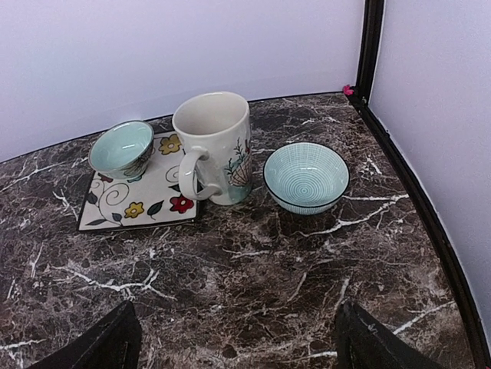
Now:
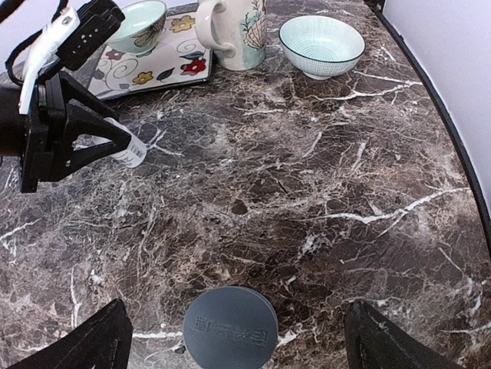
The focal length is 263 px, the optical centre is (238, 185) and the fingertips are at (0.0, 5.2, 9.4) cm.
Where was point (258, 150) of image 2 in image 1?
[246, 296]
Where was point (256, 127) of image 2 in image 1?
[243, 271]
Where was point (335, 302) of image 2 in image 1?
out of view
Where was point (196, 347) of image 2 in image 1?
out of view
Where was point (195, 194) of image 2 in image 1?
[188, 338]
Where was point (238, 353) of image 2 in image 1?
out of view
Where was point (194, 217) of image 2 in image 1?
[189, 359]
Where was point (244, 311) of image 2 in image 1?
out of view
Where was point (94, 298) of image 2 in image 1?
out of view
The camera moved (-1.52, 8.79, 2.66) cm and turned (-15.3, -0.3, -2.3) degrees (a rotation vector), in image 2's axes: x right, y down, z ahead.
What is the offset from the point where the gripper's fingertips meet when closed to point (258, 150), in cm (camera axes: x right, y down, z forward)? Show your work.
In image 1: (246, 296)
Lens distortion: too large to triangulate
Estimated depth ≈ 29.1 cm
Right of the camera = (x - centre x) * depth / focal length = (258 - 238) * 29.1 / 263 = 2.2 cm
Down from the camera = (y - centre y) * depth / focal length = (150 - 185) * 29.1 / 263 = -3.9 cm
From the fingertips = (right, down, depth) - fingertips = (2.2, -3.9, 29.1) - (0.0, 5.2, 9.4) = (2.2, -9.1, 19.7) cm
Between the fingers? no
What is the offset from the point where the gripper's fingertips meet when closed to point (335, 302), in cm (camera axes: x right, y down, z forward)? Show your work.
In image 1: out of view, so can't triangulate
Estimated depth ≈ 21.5 cm
Right of the camera ≈ 9.0 cm
Down from the camera ≈ 10.8 cm
From the fingertips = (right, down, depth) - fingertips = (9.0, 10.8, 21.5) - (0.0, 5.2, 9.4) = (9.0, 5.6, 12.1) cm
Between the fingers? no
